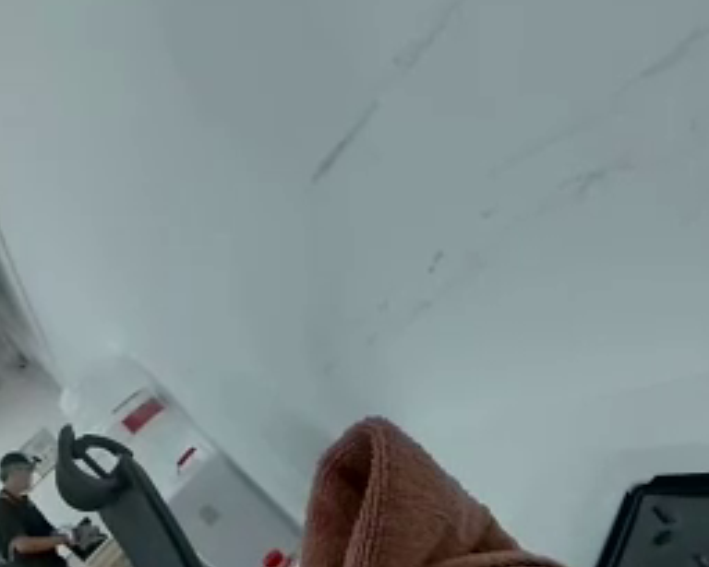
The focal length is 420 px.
Q1. Need depth of the spot at 494,482 from the camera. No need to be exact.
A1. 33 centimeters or so.

Q2. Answer this for the image: the spot at 674,128 closer to the camera than the spot at 585,407?
A2. yep

Q3. Range to the spot at 577,496? No need to be exact.
A3. 25 centimeters, roughly.

Q4. Tell me the distance from the camera to the spot at 81,98. No need to be exact.
A4. I'd estimate 62 centimeters.

